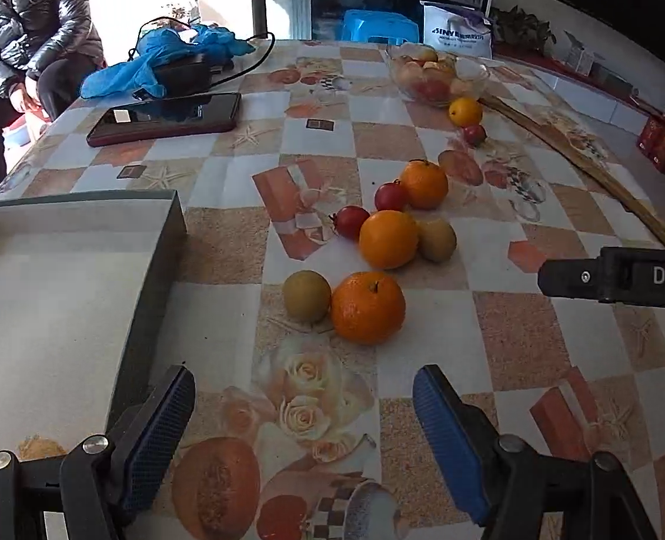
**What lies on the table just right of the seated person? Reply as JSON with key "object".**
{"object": "phone"}

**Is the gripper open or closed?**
The gripper is open.

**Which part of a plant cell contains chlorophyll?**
The chloroplasts

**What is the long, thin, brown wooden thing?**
It is a wooden stick or pole lying along the table.

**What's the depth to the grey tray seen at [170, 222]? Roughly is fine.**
Its depth is about 19 cm.

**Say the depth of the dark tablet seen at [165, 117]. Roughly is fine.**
Approximately 31 cm.

